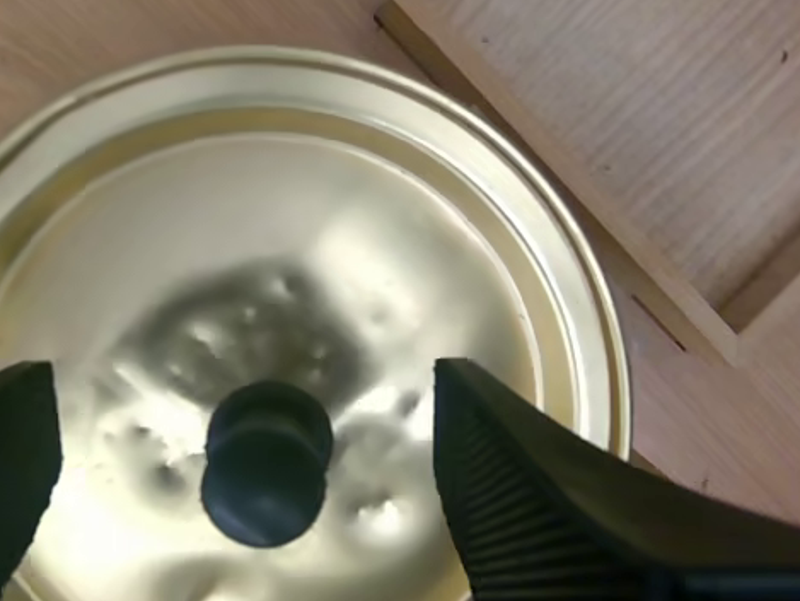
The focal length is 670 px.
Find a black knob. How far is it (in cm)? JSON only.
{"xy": [266, 461], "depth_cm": 11.3}
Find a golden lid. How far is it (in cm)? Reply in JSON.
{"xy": [272, 224], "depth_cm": 14.9}
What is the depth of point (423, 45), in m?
0.204
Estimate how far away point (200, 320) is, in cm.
14.6
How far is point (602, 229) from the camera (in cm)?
20.6
